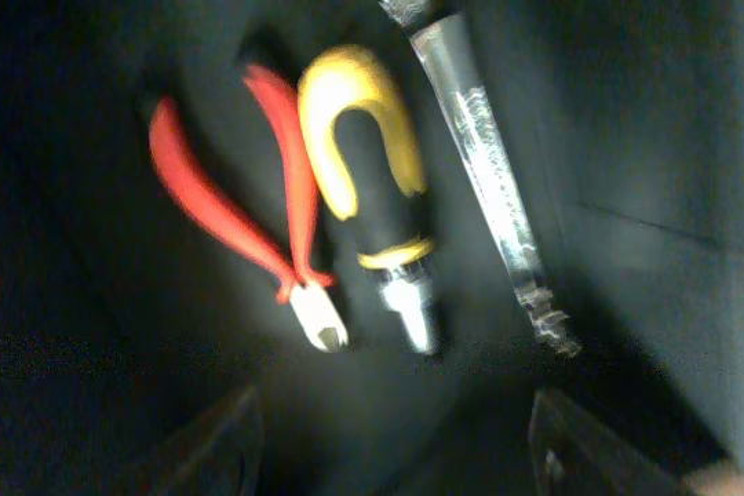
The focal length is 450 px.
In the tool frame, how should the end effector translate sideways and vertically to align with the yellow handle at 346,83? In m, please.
Move the gripper 0.015 m to the left and 0.060 m up.
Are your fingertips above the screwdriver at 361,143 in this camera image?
No.
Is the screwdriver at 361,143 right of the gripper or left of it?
From what I can see, left.
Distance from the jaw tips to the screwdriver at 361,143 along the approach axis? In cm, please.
6.4 cm.
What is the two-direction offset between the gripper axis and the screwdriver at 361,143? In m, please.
To center the screwdriver at 361,143 on the tool axis, the gripper moves 0.011 m to the left and 0.043 m up.
